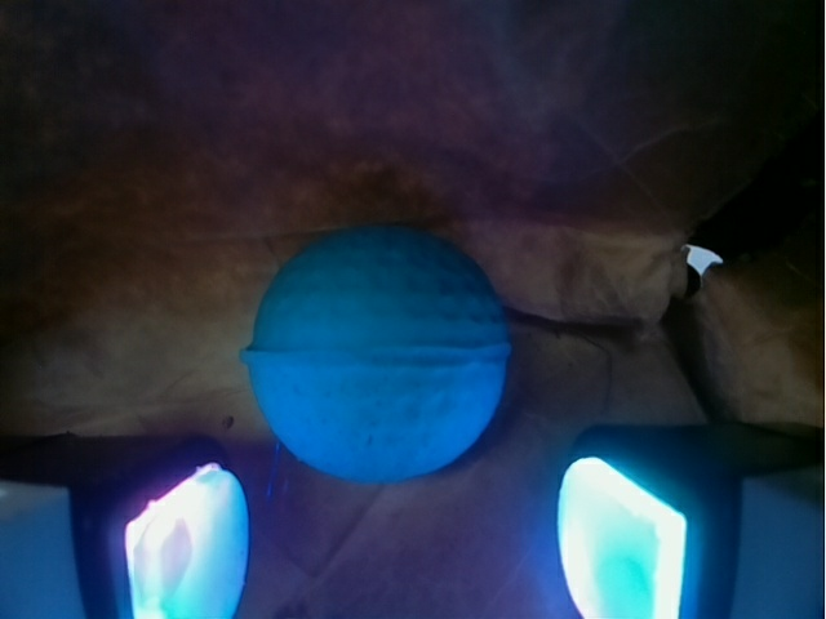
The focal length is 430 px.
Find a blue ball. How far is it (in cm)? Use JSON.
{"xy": [374, 350], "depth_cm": 5.7}
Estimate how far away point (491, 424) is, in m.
0.077
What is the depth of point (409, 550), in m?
0.068
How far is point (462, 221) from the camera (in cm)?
7.4
